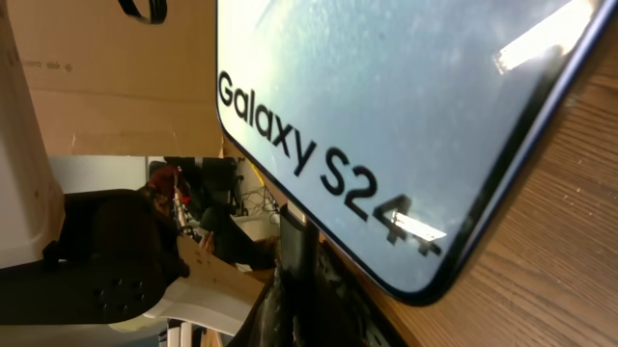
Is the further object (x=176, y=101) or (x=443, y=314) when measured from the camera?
(x=176, y=101)

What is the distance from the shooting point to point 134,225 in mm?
238

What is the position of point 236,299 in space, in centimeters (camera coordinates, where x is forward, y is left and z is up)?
(31.1, 7.0, -12.7)

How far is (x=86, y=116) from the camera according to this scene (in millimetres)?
740

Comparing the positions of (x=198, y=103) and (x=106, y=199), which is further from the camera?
(x=198, y=103)

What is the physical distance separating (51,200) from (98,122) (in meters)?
0.661

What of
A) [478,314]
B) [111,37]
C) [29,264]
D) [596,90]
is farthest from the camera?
[111,37]

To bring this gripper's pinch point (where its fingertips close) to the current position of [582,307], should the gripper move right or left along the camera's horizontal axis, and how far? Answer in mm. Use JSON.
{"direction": "right", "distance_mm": 225}

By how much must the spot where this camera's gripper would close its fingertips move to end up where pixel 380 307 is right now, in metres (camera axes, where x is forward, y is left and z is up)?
(0.372, -0.112, -0.169)

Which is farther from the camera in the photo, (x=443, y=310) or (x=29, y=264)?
(x=443, y=310)

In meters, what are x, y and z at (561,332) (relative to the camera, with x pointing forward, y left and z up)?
(0.266, -0.219, -0.137)

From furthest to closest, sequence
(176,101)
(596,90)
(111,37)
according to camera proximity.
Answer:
(176,101) → (111,37) → (596,90)

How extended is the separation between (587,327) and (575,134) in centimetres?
15.6

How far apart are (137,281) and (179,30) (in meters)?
0.677

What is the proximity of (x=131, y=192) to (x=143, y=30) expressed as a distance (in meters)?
0.607

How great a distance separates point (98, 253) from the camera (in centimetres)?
20.9

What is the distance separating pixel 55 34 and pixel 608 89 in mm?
907

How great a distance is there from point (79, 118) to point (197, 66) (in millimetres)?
303

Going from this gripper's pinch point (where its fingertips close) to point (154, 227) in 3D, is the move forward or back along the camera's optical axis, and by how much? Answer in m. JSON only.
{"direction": "forward", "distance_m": 0.156}

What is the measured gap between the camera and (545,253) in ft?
0.901

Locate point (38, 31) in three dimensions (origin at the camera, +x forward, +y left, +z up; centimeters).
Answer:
(65.2, 56.3, 29.6)

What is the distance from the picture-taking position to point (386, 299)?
1.494 feet

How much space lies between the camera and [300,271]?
0.284 feet

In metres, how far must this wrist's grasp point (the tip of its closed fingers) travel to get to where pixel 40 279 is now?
0.199

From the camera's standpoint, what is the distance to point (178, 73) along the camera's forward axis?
0.771 meters

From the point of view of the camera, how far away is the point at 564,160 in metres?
0.261

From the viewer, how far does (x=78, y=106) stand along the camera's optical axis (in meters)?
0.726
